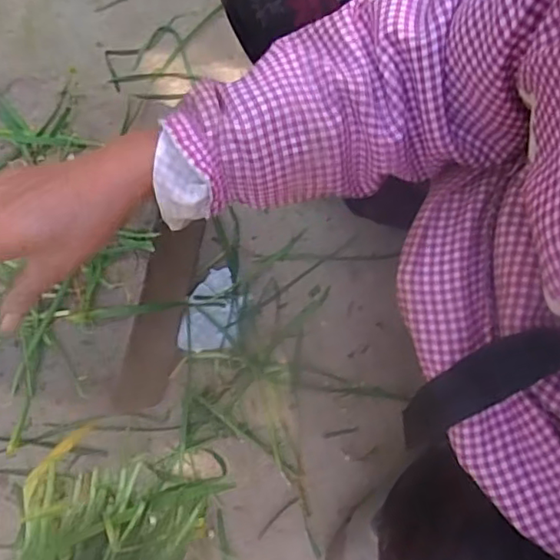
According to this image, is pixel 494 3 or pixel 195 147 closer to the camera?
pixel 494 3

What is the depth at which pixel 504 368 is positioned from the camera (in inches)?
12.68

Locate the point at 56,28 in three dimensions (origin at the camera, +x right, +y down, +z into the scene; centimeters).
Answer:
(-32.5, -36.6, 81.4)

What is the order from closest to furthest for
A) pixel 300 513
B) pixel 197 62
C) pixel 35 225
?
pixel 35 225 < pixel 300 513 < pixel 197 62

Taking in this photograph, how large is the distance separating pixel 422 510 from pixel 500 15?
41.0 cm

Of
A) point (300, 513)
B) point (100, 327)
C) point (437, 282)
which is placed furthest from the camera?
point (300, 513)

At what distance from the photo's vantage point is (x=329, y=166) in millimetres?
369

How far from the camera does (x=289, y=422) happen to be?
2.364 feet

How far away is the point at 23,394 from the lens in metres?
0.52

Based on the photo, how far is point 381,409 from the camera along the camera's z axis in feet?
2.34

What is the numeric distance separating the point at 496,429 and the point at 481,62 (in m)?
0.22

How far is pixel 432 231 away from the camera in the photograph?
1.248 ft

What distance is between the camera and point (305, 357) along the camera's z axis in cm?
72.8

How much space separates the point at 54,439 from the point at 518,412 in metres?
0.58

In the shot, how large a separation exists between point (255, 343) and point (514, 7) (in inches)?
20.58

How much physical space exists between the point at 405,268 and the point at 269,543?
0.46 m

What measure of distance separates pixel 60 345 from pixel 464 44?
41.1 cm

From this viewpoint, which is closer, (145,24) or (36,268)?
(36,268)

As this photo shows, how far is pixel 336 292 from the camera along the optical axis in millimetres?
732

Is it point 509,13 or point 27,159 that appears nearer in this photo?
point 509,13

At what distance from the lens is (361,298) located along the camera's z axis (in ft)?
2.39

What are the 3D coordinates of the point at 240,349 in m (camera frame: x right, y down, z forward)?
(-0.048, 0.083, 0.720)

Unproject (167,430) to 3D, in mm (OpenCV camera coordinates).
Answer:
(-137, 182, 729)
